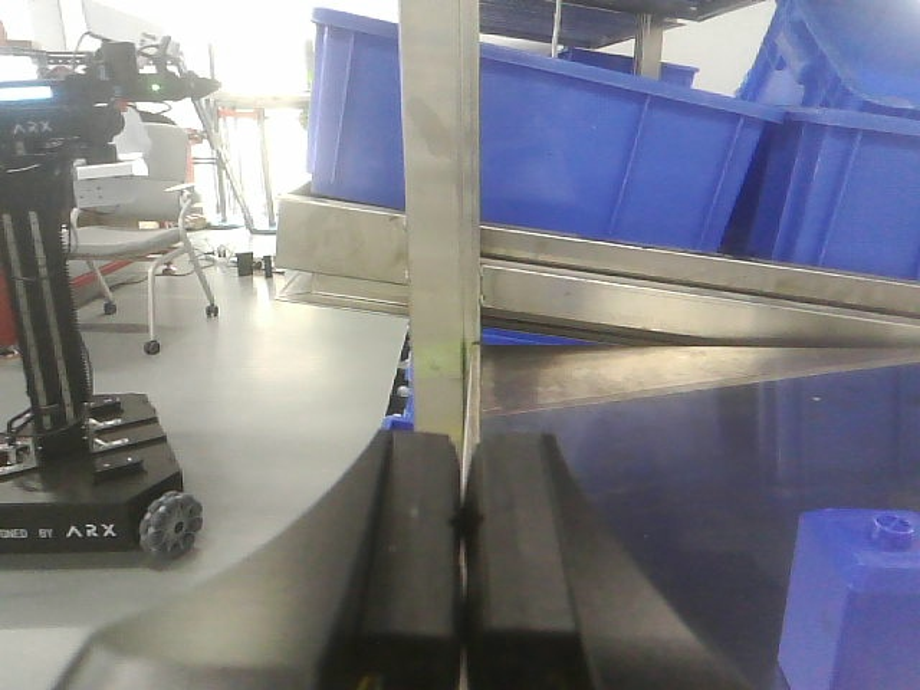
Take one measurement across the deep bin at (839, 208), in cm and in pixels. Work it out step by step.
Real span ≈ 14.4 cm
Edge pixels: (832, 267), (853, 112)
Span in the image = √((853 − 832)² + (267 − 112)²) = 156 px
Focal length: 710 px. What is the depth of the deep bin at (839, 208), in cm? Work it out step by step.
Depth = focal length × real span / span in the image = 710 × 14.4 / 156 = 65.5 cm
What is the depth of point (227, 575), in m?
0.076
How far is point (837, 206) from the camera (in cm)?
66.6
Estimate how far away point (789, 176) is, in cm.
69.3
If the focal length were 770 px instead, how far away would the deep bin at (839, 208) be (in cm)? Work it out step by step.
Depth = focal length × real span / span in the image = 770 × 14.4 / 156 = 71.1 cm
